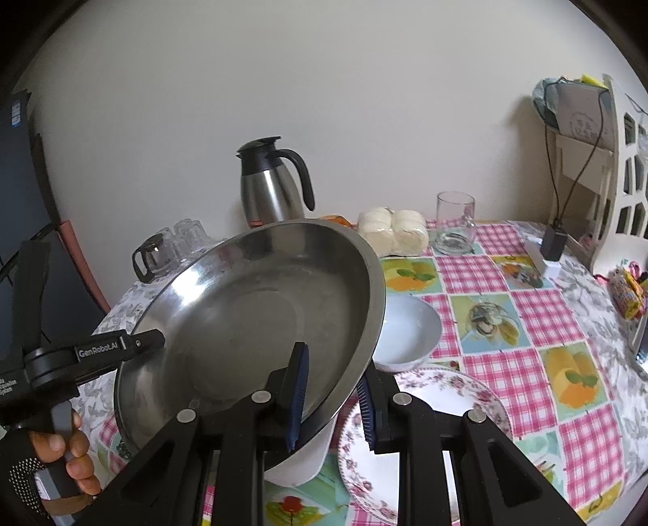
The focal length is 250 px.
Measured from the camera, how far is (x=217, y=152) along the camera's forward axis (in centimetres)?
59.3

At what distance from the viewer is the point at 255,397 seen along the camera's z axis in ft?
0.252

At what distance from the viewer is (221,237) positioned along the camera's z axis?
75.7cm

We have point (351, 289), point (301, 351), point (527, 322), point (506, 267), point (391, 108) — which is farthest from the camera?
point (391, 108)

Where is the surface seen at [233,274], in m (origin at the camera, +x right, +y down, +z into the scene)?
(-0.095, -0.011, 0.236)

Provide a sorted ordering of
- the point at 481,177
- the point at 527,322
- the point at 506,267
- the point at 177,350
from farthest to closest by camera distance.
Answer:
the point at 481,177 → the point at 506,267 → the point at 527,322 → the point at 177,350

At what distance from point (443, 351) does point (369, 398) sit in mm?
266

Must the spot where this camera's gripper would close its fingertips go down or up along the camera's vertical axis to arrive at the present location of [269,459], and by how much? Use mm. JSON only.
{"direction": "down", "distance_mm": 32}

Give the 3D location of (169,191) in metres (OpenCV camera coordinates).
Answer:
(-0.542, -0.320, 0.680)

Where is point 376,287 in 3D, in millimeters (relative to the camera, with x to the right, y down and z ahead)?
(25, 1, 127)

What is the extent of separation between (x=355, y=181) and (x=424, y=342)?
461 millimetres

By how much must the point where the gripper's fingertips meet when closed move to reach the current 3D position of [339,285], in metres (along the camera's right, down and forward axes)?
(0.008, -0.037, 0.055)

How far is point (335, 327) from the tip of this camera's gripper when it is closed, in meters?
0.035

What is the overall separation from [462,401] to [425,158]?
54.9cm

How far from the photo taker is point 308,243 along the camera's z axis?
0.211m

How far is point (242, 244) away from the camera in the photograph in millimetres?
235

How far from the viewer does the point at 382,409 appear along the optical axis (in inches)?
2.89

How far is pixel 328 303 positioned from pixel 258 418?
0.117 meters

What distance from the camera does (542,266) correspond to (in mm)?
359

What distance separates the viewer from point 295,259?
22.3 centimetres

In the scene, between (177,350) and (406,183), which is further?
(406,183)

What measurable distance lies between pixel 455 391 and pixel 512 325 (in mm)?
159

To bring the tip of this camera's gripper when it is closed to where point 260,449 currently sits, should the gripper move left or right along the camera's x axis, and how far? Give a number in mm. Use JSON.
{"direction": "left", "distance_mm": 20}

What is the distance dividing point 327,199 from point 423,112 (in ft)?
1.142

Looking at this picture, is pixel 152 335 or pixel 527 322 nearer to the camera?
pixel 152 335

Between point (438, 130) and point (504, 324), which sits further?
point (438, 130)

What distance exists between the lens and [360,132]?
0.524 metres
